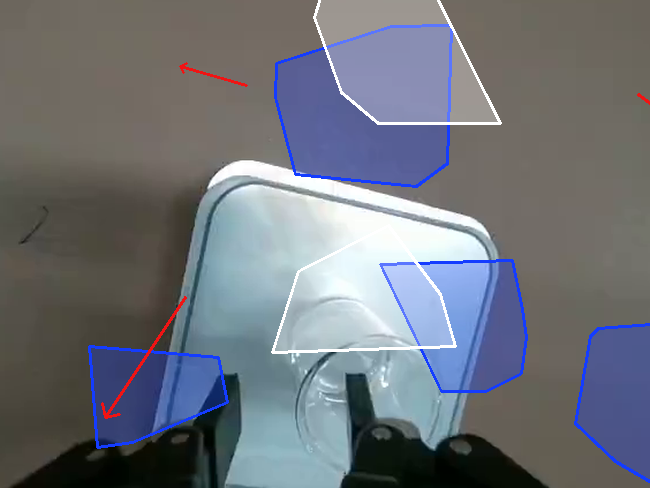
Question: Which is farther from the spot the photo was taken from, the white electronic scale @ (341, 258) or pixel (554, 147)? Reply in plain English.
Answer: Pixel (554, 147) sits farther back.

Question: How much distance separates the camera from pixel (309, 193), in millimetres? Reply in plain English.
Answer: Roughly 195 millimeters.

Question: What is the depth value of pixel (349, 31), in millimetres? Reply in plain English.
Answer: The depth is 219 millimeters.

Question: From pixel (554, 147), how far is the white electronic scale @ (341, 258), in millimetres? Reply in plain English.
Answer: Straight line: 140 millimeters.

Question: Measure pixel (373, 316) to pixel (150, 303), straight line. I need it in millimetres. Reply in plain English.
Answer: They're about 109 millimeters apart.

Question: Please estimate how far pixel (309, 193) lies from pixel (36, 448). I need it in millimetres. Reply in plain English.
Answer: Roughly 183 millimeters.

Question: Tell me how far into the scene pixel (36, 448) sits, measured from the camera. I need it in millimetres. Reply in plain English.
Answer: About 216 millimeters from the camera.

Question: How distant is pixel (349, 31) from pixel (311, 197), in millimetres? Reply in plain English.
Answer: I'd say 90 millimeters.

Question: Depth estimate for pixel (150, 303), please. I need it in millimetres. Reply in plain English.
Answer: Close to 218 millimeters.

